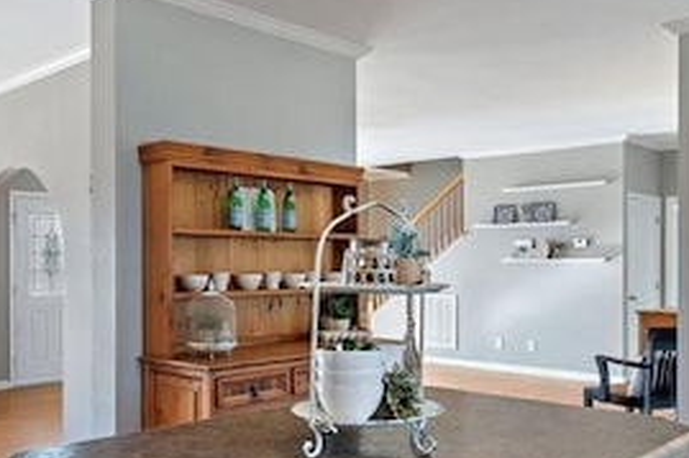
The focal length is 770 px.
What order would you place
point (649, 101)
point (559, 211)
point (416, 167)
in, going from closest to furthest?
point (649, 101) < point (559, 211) < point (416, 167)

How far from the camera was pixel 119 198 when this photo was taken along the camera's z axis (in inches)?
141

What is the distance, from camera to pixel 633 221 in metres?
9.27

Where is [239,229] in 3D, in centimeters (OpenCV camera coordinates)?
(-57, 0, 403)

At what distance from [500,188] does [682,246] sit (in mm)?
5151

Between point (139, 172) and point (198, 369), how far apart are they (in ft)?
3.36

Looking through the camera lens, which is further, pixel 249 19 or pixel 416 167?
pixel 416 167

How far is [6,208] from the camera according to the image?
24.6 feet

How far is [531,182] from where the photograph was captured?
980 cm

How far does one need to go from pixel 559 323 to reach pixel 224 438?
8084mm

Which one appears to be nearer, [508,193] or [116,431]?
[116,431]

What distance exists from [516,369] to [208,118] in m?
6.69

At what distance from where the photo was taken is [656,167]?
994 centimetres

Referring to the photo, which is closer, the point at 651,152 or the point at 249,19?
the point at 249,19

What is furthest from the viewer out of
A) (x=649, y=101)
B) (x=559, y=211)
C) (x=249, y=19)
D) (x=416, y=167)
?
(x=416, y=167)

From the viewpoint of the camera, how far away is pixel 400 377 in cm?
181

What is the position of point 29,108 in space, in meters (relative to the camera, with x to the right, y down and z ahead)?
(-2.36, -0.90, 5.46)

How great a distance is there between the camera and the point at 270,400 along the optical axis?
3.73 m

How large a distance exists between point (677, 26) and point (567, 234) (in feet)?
15.5

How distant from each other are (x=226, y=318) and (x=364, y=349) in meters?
2.20

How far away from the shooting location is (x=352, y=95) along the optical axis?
5.12 meters

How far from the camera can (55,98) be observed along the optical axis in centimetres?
522

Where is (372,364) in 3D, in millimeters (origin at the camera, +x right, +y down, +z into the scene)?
(48, 287, 1650)
